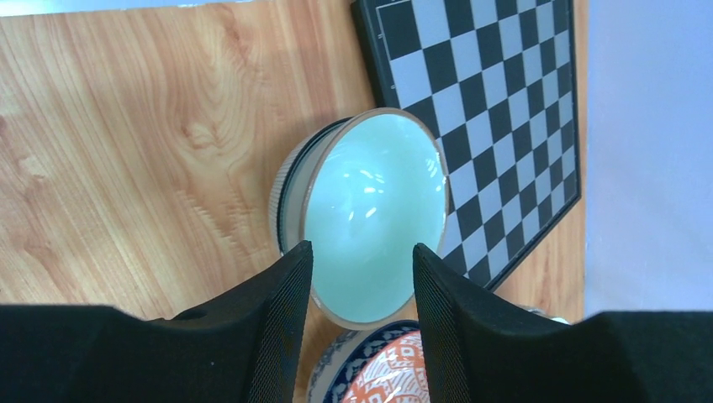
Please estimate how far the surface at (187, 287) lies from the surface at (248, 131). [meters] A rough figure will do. Looks like 0.10 meters.
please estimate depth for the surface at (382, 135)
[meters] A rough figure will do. It's roughly 0.21 meters from the lens.
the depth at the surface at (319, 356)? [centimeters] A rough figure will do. 26 centimeters from the camera.
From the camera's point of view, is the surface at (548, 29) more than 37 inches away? no
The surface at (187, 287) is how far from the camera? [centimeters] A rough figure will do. 21 centimeters from the camera.
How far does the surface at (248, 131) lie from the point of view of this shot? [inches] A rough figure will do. It's roughly 9 inches from the lens.
